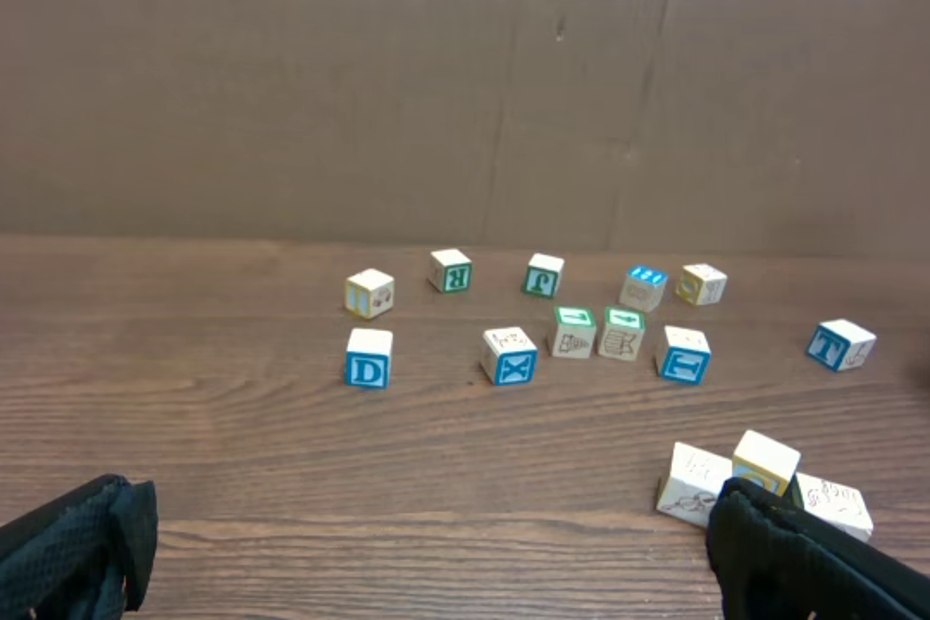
**Question:** gripper pushed 24 centimetres where it points... still short of the tan-and-white letter cube at (698, 474)? Answer yes or no.
**Answer:** no

**Question:** Which direction and how far sideways to align the fingertips with the tan-and-white letter cube at (698, 474)? Roughly is fine.
**Answer:** right by 15 centimetres

